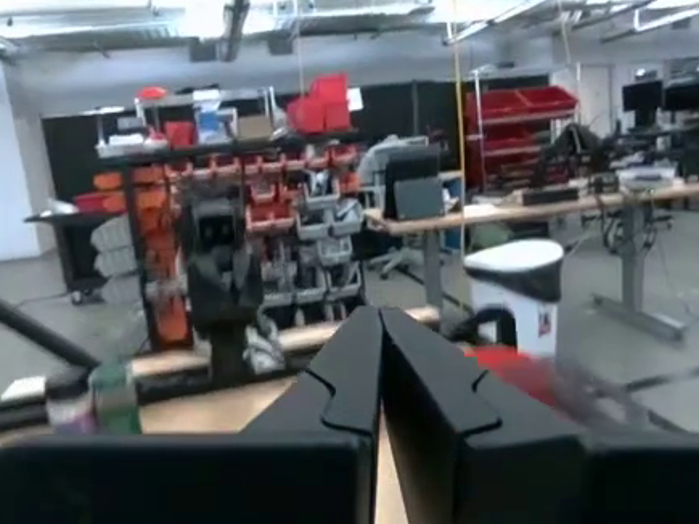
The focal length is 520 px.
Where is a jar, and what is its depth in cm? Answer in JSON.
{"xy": [68, 393], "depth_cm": 56.1}
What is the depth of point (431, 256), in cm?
283.8
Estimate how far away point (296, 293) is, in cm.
241.8
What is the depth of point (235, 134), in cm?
236.2
